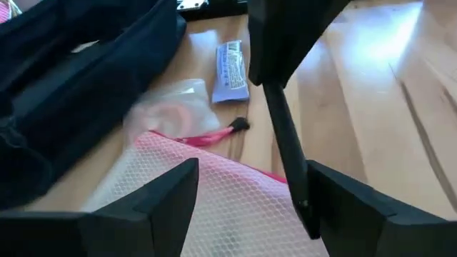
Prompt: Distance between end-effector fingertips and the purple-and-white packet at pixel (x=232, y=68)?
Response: Approximately 20.5 cm

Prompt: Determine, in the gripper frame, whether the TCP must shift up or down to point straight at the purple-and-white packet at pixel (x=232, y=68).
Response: Up

